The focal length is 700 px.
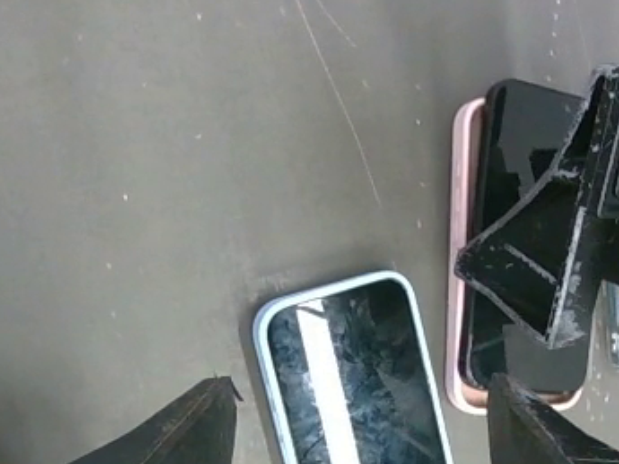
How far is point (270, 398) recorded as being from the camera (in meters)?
0.290

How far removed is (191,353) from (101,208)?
0.067 meters

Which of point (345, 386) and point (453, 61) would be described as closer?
point (345, 386)

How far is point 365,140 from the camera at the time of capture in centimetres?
32.4

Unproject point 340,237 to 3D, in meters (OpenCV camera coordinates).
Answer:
(0.014, 0.003, 0.316)

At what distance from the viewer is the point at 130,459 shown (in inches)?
3.82

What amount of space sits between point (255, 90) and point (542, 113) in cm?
14.1

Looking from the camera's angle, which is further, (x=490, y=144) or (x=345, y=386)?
(x=490, y=144)

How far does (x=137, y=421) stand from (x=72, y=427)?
0.024 m

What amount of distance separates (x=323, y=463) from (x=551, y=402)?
130 millimetres

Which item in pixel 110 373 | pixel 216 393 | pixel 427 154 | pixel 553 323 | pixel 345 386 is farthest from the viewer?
pixel 427 154

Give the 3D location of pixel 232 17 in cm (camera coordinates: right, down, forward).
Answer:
(-3.2, -8.9, 30.6)

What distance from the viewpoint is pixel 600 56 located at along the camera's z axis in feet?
1.247

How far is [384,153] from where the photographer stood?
0.327 meters

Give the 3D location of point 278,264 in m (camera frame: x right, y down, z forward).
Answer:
(-0.013, 0.014, 0.304)

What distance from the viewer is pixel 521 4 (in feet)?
1.189

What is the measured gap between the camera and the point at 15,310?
0.266m

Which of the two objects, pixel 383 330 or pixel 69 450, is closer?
pixel 69 450

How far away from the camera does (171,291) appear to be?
287mm

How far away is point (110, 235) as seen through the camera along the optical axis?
11.04 inches

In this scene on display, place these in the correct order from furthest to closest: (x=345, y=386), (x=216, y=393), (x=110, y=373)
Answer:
(x=345, y=386), (x=110, y=373), (x=216, y=393)

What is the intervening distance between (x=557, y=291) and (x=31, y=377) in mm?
198

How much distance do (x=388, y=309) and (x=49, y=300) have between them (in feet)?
0.458
